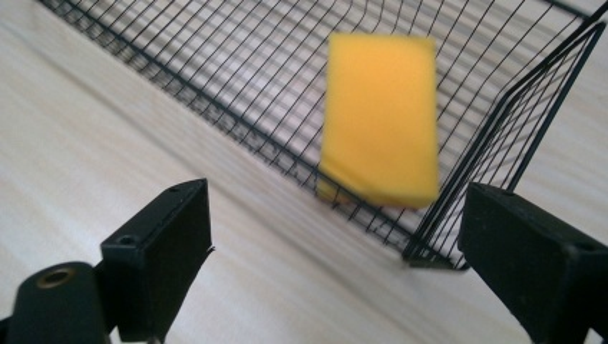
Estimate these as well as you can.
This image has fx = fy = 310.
From where this photo was taken, how far away is the spot at pixel x=48, y=92? (in meters) Just the number. Answer: 0.240
Kindly provide the distance between the sponge seen at x=382, y=122 and the spot at pixel x=376, y=308. (in meters) Just the number. Answer: 0.113
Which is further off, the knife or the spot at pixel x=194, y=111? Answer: not found
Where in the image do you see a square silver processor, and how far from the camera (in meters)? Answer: no square silver processor visible
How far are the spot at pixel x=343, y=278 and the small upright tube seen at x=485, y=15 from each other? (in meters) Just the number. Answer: no small upright tube in this image
